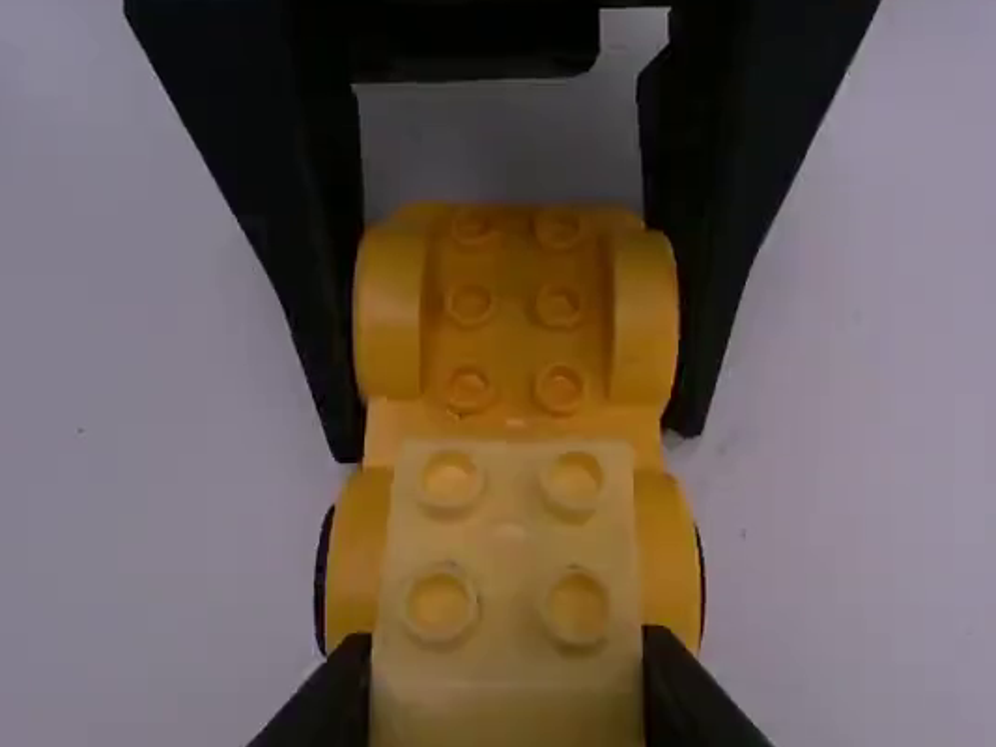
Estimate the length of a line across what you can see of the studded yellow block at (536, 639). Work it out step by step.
Actual span ~ 3.2 cm
Edges: (374, 639), (640, 639)
Apparent span = 640 - 374 = 266 px
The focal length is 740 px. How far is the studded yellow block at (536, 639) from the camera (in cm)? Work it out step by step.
Distance = focal length * actual span / apparent span = 740 * 3.2 / 266 = 8.9 cm
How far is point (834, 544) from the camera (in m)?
0.141
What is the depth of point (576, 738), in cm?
8.4
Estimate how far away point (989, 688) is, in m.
0.132
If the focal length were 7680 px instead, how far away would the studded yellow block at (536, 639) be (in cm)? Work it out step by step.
Distance = focal length * actual span / apparent span = 7680 * 3.2 / 266 = 92.4 cm
